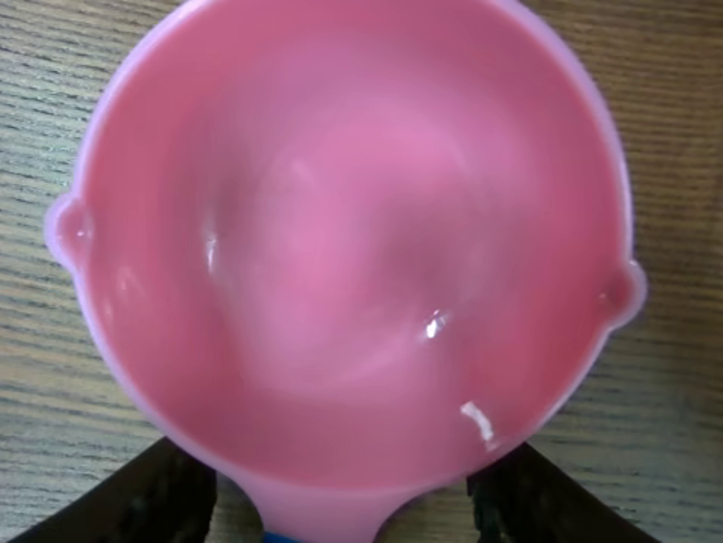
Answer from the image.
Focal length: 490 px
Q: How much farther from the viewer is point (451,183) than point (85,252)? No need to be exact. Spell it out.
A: one inch
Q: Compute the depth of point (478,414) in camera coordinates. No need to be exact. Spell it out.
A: three inches
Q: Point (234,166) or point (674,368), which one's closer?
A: point (234,166)
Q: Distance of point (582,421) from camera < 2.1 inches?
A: no
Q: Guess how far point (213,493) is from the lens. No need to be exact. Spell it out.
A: four inches
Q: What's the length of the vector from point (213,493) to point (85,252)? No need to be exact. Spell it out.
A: two inches
